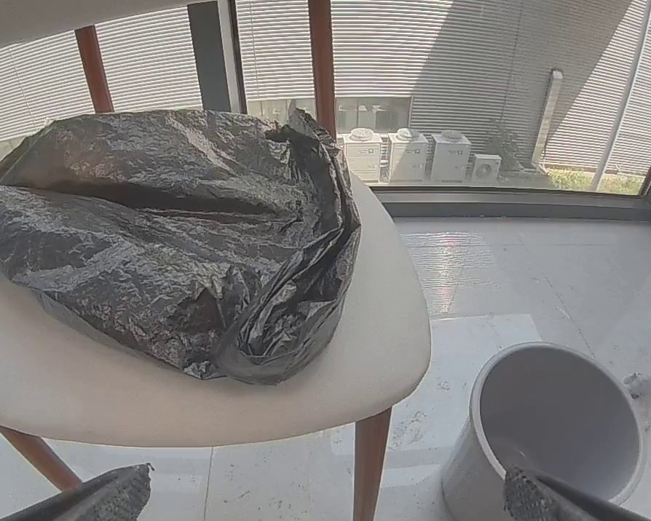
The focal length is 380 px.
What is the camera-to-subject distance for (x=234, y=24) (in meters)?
0.847

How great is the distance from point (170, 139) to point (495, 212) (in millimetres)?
1048

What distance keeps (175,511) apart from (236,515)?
3.93 inches

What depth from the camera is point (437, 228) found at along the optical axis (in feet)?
3.552

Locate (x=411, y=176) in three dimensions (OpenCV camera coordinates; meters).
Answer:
(0.264, -0.258, 1.138)

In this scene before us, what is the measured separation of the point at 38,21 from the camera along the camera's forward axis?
311mm

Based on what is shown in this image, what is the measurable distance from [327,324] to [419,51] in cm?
97.2

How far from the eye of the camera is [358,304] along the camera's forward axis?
24.0 centimetres

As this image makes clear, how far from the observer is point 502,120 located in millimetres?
1034

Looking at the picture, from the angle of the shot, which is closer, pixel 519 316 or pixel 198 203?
pixel 198 203

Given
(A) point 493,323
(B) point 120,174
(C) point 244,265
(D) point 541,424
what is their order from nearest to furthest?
(C) point 244,265 → (B) point 120,174 → (D) point 541,424 → (A) point 493,323

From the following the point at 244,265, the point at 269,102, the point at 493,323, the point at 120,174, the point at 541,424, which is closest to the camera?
the point at 244,265

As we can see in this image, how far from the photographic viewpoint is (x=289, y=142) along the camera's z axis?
0.399 m

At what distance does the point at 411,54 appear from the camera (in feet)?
3.019

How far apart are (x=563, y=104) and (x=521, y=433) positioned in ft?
3.191

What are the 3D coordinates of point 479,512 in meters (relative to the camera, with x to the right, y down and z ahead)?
(0.206, 0.329, 0.416)

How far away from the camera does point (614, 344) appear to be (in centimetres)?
74.0

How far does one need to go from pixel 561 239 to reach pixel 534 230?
8.9cm

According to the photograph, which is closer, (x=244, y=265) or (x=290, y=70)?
(x=244, y=265)

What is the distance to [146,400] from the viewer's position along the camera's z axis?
0.191 meters

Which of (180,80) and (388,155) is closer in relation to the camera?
(180,80)

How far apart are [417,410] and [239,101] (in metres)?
0.830

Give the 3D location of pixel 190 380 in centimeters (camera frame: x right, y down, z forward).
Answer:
(-7.6, 6.8, 20.0)
